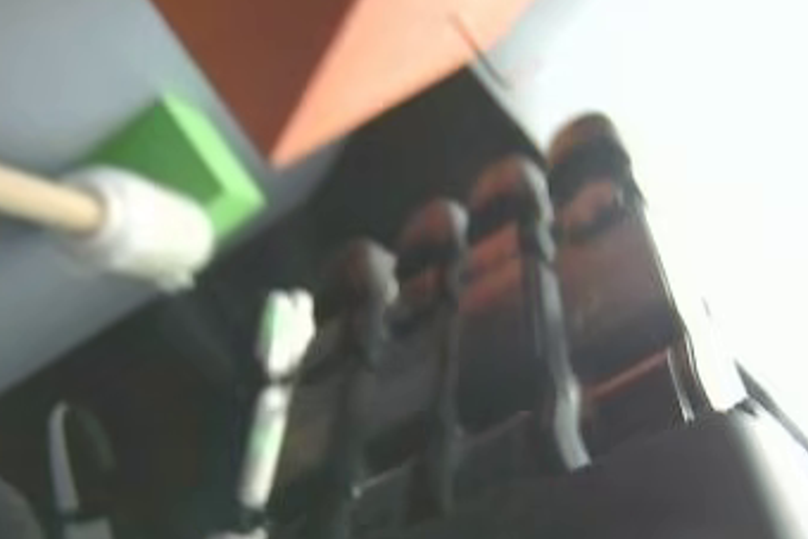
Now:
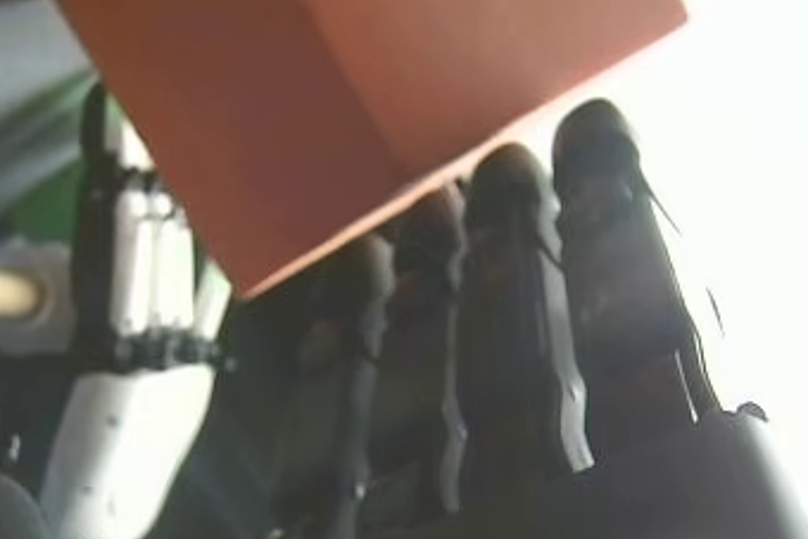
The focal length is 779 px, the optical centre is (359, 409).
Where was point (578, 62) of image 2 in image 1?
out of view
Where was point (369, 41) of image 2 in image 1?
out of view
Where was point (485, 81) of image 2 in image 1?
out of view
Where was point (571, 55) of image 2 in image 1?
out of view
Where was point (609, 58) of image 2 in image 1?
out of view
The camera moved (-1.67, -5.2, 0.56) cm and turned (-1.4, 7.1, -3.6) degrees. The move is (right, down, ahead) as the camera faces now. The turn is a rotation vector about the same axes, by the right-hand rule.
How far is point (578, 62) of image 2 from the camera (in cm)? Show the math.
Same point in image 1: out of view, so can't triangulate
Depth by eye: about 18.1 cm
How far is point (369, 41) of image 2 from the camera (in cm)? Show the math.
Same point in image 1: out of view, so can't triangulate
Depth by eye: about 15.9 cm
